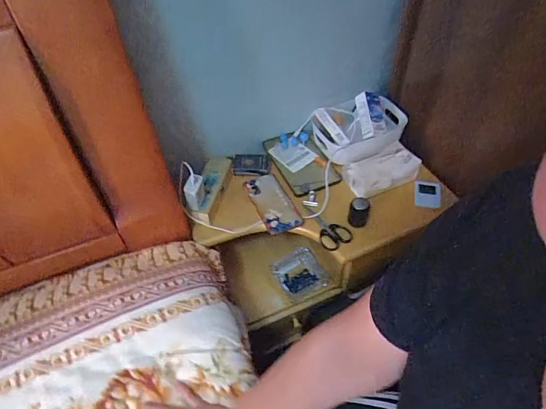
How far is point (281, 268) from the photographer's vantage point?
906 mm

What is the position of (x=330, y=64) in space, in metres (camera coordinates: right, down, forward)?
(0.144, -0.349, 0.961)

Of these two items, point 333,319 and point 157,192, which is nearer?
point 333,319

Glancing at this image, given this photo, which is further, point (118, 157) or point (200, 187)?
point (200, 187)

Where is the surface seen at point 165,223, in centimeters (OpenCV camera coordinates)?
(-21.1, 3.8, 75.6)

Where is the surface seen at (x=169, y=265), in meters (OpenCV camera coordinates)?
(-0.189, 0.112, 0.702)

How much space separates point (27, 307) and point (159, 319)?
0.762 feet

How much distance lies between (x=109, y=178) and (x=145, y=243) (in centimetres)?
15.8

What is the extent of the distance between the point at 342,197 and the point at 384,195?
0.103 metres

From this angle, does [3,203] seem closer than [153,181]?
Yes

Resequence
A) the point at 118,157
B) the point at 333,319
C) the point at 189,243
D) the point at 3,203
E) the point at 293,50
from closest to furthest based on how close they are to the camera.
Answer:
the point at 333,319 < the point at 3,203 < the point at 118,157 < the point at 189,243 < the point at 293,50

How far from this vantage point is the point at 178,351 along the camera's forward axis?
0.600 metres

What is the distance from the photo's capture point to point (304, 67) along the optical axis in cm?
94.9

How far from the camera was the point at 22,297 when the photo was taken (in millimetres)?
676

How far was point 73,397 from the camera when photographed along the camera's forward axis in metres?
0.553

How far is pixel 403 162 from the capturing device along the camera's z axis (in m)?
0.831

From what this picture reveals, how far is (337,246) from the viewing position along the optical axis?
2.506 feet

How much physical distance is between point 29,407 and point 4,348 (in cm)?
10.9

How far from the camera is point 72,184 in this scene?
611 mm

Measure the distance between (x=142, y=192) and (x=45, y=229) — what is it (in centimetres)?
16.6

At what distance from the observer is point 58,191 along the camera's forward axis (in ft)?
1.993

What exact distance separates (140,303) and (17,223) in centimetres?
23.0

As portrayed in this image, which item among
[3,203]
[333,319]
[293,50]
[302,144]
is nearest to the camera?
[333,319]
